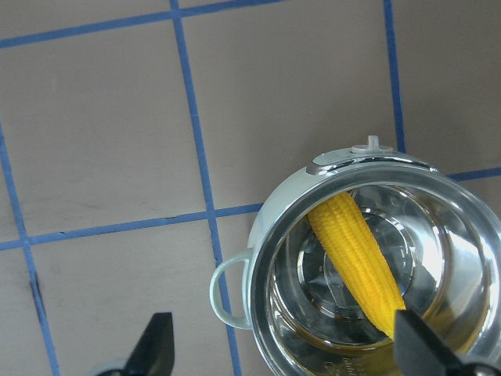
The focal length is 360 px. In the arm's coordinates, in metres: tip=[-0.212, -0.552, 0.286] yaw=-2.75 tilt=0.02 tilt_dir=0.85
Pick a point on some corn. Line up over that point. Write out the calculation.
Corn: at (341, 230)
Where the gripper would land: (270, 234)
Gap right in the image ~ 0.070 m
Gap up in the image ~ -0.005 m
Image right, in the arm's axes = (cos(yaw), sin(yaw)) = (cos(-2.75), sin(-2.75)) = (-0.924, -0.382)
Image up, in the arm's axes = (-sin(yaw), cos(yaw)) = (0.382, -0.924)
Move = gap right * image right + gap up * image up = 0.070 * (-0.924, -0.382) + (-0.005) * (0.382, -0.924) = (-0.067, -0.022) m
Target = tip + move = (-0.212, -0.552) + (-0.067, -0.022) = (-0.279, -0.574) m
Length of the move = sqrt((-0.067)**2 + (-0.022)**2) = 0.071 m
Lined up before moving (within 0.02 m)? 0.071 >= 0.02, so no
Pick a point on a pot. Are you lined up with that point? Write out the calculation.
Pot: at (437, 234)
Where the gripper would land: (270, 234)
Gap right in the image ~ 0.183 m
Gap up in the image ~ -0.019 m
Image right, in the arm's axes = (cos(yaw), sin(yaw)) = (cos(-2.75), sin(-2.75)) = (-0.924, -0.382)
Image up, in the arm's axes = (-sin(yaw), cos(yaw)) = (0.382, -0.924)
Move = gap right * image right + gap up * image up = 0.183 * (-0.924, -0.382) + (-0.019) * (0.382, -0.924) = (-0.176, -0.052) m
Target = tip + move = (-0.212, -0.552) + (-0.176, -0.052) = (-0.388, -0.604) m
Length of the move = sqrt((-0.176)**2 + (-0.052)**2) = 0.184 m
Lined up (within 0.02 m)? 0.184 >= 0.02, so no
